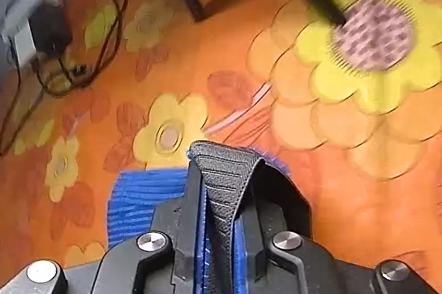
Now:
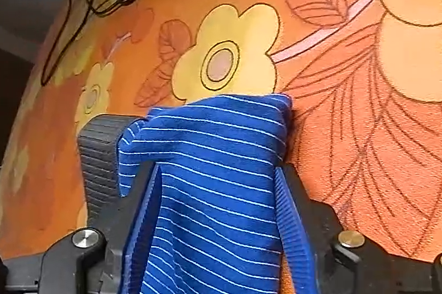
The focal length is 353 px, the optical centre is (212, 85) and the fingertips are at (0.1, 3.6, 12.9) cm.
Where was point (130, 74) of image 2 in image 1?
[95, 146]
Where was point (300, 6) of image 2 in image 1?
[221, 95]
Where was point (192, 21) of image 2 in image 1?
[143, 105]
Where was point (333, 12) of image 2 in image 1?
[243, 99]
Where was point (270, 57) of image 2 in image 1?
[204, 131]
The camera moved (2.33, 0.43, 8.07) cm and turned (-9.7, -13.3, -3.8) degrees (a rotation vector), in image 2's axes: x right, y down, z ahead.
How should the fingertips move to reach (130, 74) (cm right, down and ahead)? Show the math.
In image 1: (95, 146)
Lens distortion: too large to triangulate
Depth ≈ 24.2 cm
Right of the camera = (x - centre x) × depth / focal length = (130 - 212) × 24.2 / 353 = -5.6 cm
Down from the camera = (y - centre y) × depth / focal length = (74 - 85) × 24.2 / 353 = -0.8 cm
Offset = (right, down, depth) - fingertips = (-5.6, -0.8, 24.2) - (0.1, 3.6, 12.9) = (-5.7, -4.4, 11.3) cm
Is that point where the fingertips would close? no
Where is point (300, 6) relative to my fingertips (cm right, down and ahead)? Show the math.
In image 1: (221, 95)
Lens distortion: too large to triangulate
Depth ≈ 15.3 cm
Right of the camera ≈ 3.9 cm
Down from the camera ≈ -3.6 cm
Offset = (right, down, depth) - fingertips = (3.9, -3.6, 15.3) - (0.1, 3.6, 12.9) = (3.8, -7.2, 2.4) cm
Is that point where the fingertips would close? no
